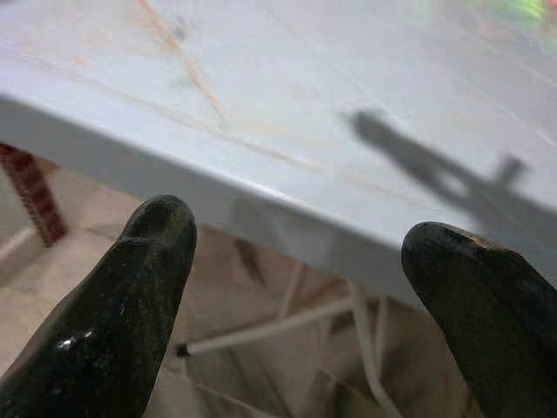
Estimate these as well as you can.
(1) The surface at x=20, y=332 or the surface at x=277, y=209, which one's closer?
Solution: The surface at x=277, y=209 is in front.
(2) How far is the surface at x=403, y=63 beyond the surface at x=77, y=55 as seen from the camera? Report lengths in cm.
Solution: It's 9.2 cm deeper.
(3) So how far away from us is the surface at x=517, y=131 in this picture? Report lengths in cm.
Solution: About 26.7 cm from the camera.
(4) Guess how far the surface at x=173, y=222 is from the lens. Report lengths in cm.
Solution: It's roughly 8.6 cm from the lens.
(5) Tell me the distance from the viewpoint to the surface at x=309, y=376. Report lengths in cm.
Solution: Its depth is about 81.6 cm.
